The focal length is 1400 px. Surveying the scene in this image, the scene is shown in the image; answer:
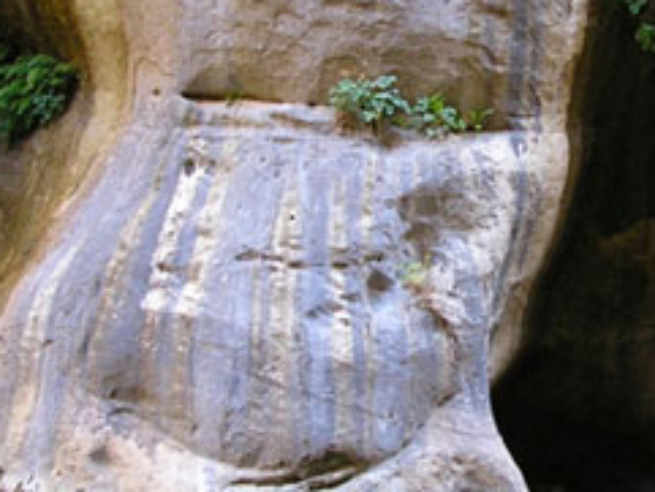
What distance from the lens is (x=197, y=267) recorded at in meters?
7.03

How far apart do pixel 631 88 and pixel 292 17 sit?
2.21 metres

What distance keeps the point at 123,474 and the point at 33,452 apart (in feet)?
1.65

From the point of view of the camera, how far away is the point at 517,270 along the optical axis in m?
7.73

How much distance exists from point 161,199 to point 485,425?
2012 millimetres

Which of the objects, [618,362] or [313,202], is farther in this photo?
[618,362]

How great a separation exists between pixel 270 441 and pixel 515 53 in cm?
267

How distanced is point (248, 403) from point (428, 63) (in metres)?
2.20

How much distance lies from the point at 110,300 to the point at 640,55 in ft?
11.5

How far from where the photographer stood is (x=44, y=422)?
694 cm

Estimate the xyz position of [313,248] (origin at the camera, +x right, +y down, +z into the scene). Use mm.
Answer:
(-65, 13, 7111)

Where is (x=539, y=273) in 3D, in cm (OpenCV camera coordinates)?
(122, 16, 794)

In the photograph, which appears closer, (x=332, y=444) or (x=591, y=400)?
(x=332, y=444)

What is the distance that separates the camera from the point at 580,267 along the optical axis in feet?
28.6

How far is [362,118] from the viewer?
7484 millimetres

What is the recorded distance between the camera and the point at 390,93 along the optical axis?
7.53m

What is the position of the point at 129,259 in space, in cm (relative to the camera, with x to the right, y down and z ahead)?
(-98, 7, 707)

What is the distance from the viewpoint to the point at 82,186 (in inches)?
305

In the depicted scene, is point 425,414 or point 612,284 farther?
point 612,284

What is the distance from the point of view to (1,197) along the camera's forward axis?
27.8 feet

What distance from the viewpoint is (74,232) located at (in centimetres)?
738
